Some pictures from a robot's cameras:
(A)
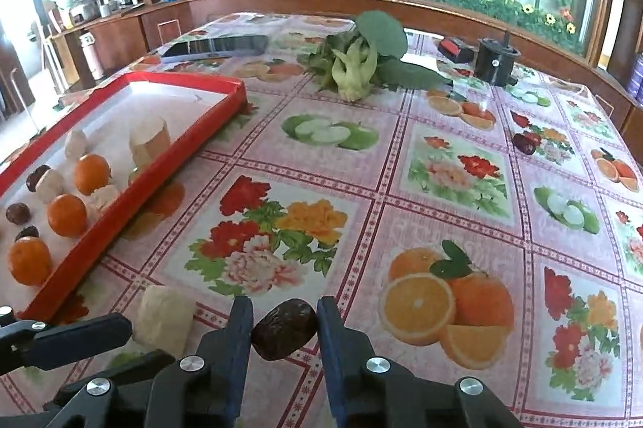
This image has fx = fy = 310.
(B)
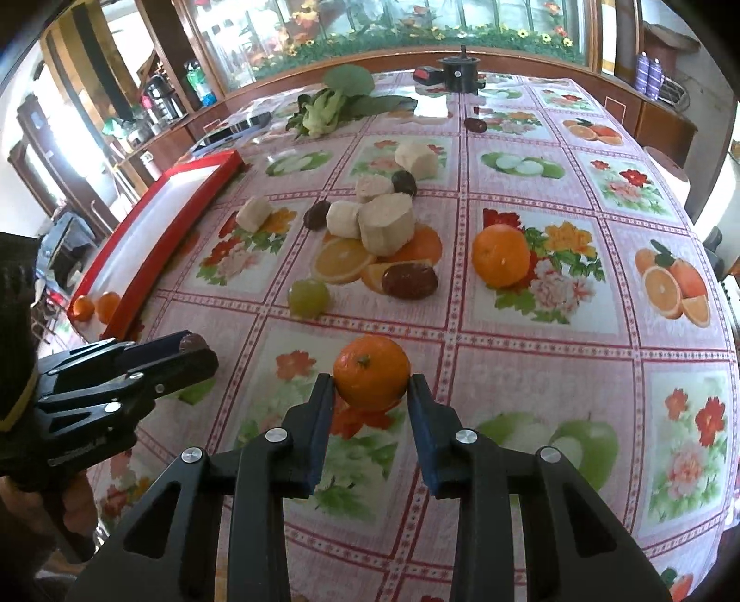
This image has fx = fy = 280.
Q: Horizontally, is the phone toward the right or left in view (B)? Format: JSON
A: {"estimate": "left"}
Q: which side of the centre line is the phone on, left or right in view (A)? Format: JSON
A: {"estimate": "left"}
